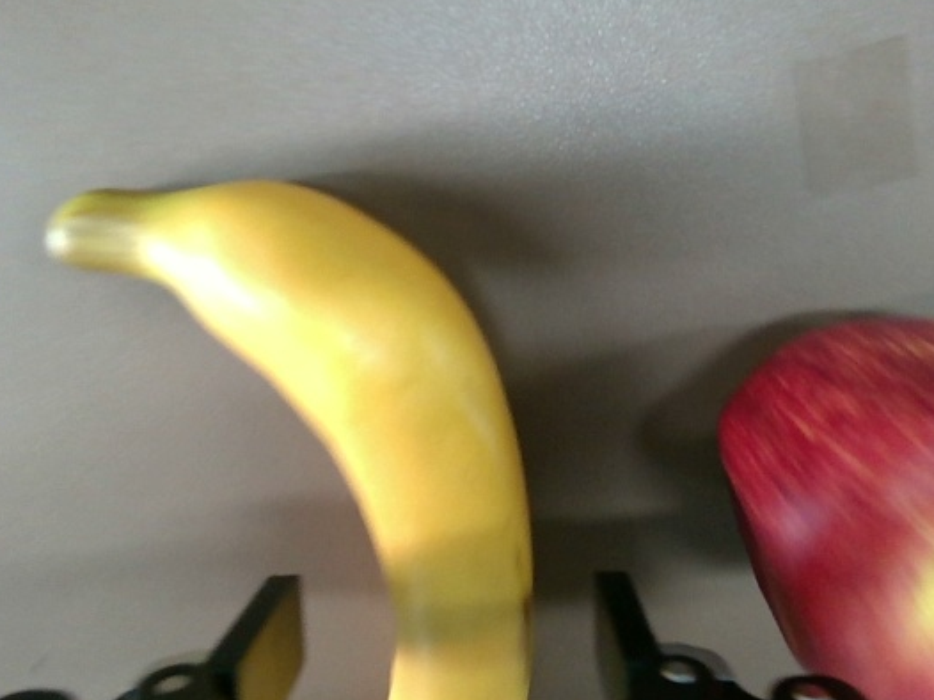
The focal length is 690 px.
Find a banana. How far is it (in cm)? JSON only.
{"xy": [332, 308], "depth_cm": 12.9}
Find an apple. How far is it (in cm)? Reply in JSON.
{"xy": [888, 443], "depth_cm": 11.0}
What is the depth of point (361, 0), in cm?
13.7
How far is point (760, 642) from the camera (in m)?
0.18
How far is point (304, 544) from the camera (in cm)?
17.5
